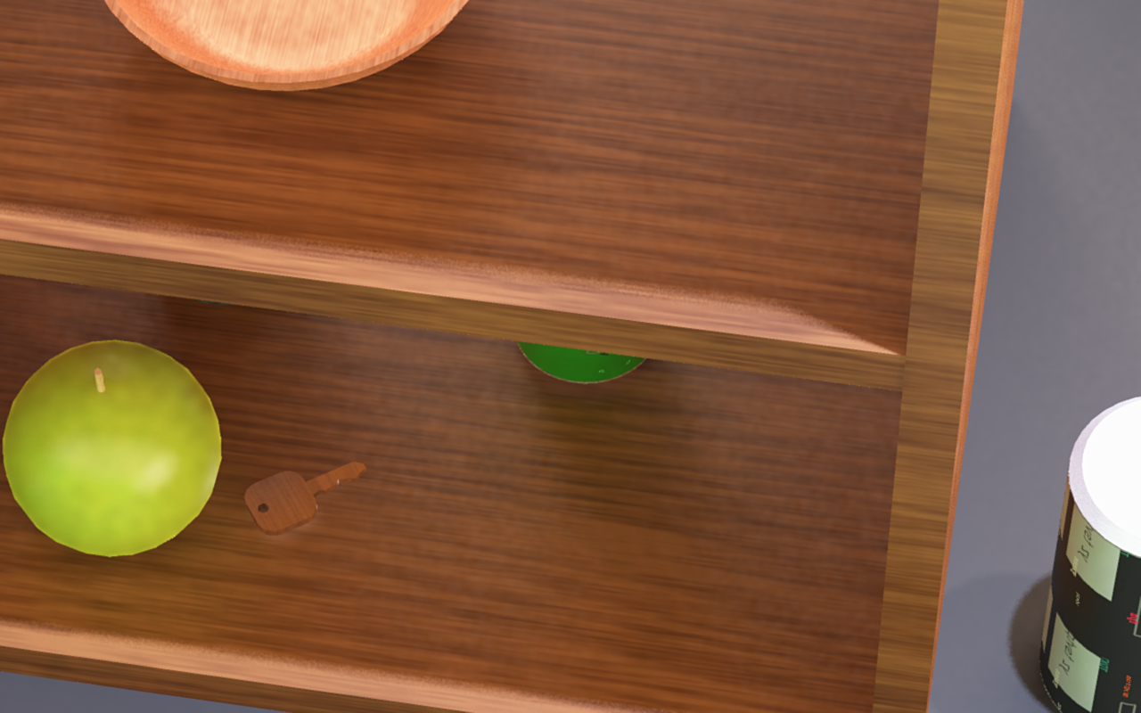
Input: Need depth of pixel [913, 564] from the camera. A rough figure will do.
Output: The range from the camera to pixel [913, 564] is 1.2 metres.
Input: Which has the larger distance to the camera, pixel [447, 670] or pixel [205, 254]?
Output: Between pixel [205, 254] and pixel [447, 670], the one that lies farther from the camera is pixel [447, 670].
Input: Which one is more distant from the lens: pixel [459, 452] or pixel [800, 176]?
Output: Of pixel [459, 452] and pixel [800, 176], the more remote from the camera is pixel [459, 452].
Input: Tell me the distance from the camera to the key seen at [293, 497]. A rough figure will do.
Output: By my estimate, the key seen at [293, 497] is 1.4 metres from the camera.
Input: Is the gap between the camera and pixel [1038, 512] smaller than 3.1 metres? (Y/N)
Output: Y
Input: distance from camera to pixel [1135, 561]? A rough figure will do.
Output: Measured from the camera, pixel [1135, 561] is 1.2 metres away.
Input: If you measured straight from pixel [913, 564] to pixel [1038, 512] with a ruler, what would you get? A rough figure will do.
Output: In the real scene, pixel [913, 564] and pixel [1038, 512] are separated by 0.2 metres, point to point.
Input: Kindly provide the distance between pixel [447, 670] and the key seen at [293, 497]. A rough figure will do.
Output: Pixel [447, 670] and the key seen at [293, 497] are 0.1 metres apart.
